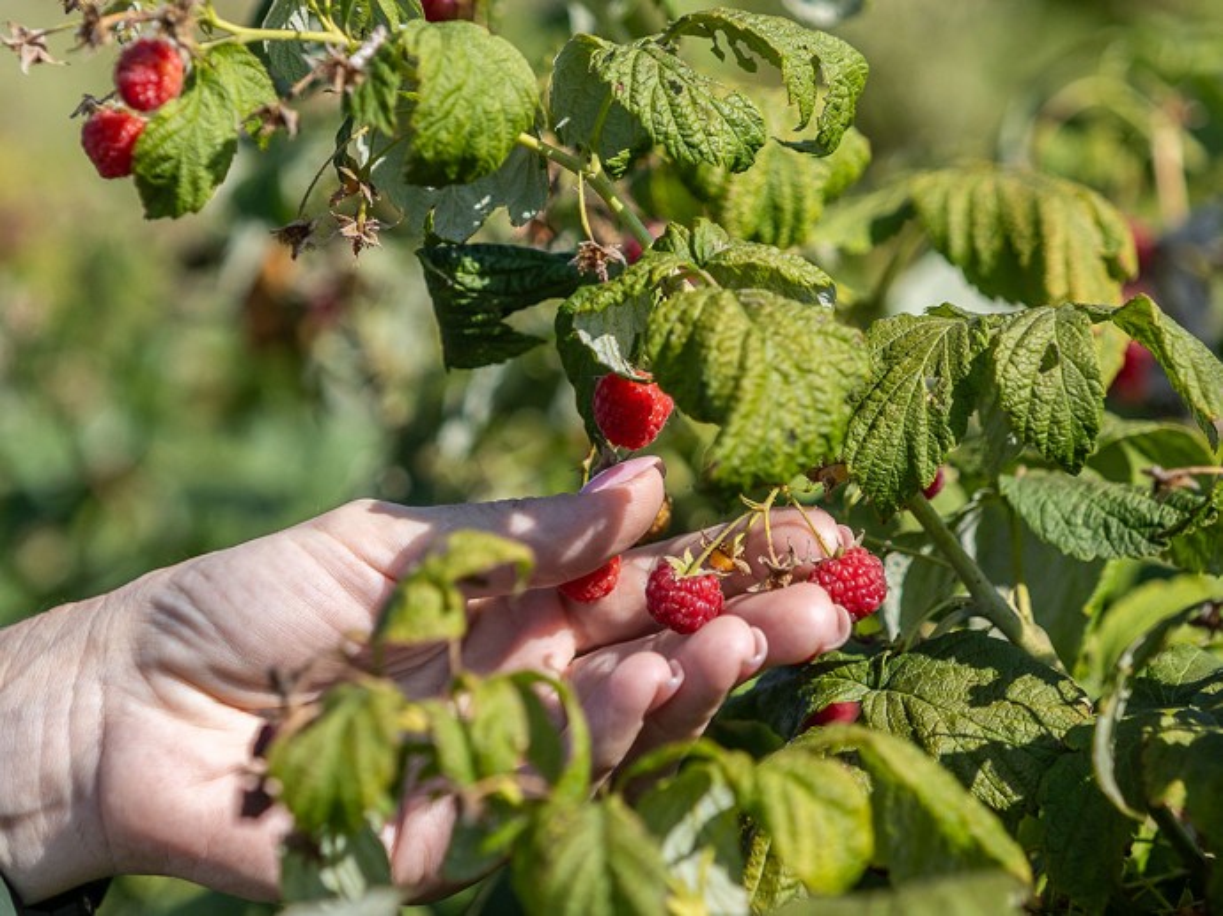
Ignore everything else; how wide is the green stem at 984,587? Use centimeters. 0.6 cm
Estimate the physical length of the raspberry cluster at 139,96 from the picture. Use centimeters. 3.3 cm
